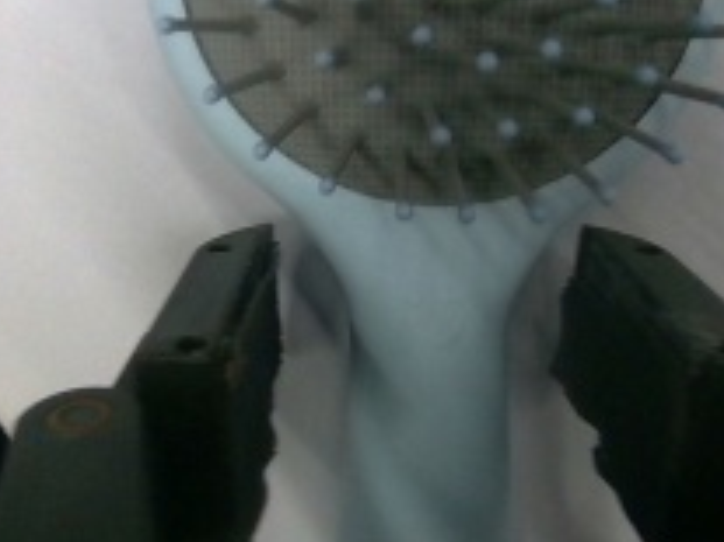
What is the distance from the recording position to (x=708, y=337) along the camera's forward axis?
0.228 feet

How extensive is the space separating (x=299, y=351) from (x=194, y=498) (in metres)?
0.044

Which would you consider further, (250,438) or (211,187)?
(211,187)

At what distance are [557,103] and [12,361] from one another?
0.087 meters

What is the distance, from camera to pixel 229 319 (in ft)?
0.242

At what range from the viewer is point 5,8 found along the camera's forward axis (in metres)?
0.106

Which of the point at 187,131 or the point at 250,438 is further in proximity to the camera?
the point at 187,131

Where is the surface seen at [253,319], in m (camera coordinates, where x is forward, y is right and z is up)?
(0.078, -0.011, -0.005)

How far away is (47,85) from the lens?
0.352ft

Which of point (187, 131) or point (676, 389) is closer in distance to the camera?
point (676, 389)

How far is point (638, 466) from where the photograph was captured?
3.04 inches

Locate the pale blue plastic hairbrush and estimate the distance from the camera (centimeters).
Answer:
[431, 92], 7.7 centimeters

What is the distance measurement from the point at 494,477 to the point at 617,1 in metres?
0.052

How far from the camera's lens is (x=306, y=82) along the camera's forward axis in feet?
0.255

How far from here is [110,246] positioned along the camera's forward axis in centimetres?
11.1

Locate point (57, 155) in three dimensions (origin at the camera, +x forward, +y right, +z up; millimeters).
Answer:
(109, -44, 17)

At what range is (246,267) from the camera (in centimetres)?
8.3
